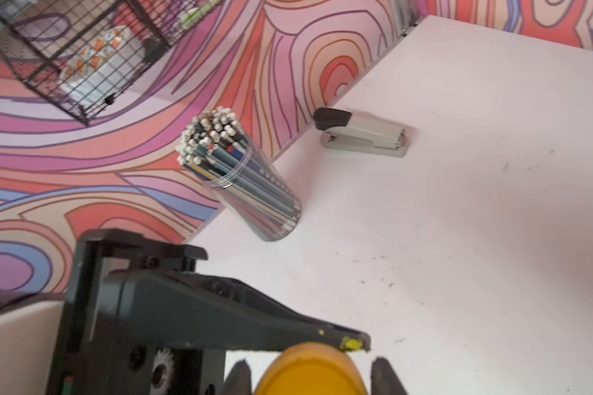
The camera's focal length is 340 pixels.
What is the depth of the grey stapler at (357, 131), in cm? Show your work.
Real size ≈ 14.2 cm
Endpoints: (316, 126), (406, 138)
Size in the image = √((406 - 316)² + (138 - 126)²) = 91 px
Depth = focal length · real size / size in the image = 340 · 14.2 / 91 = 53.1 cm
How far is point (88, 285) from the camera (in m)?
0.126
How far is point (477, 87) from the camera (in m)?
0.504
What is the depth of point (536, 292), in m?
0.333
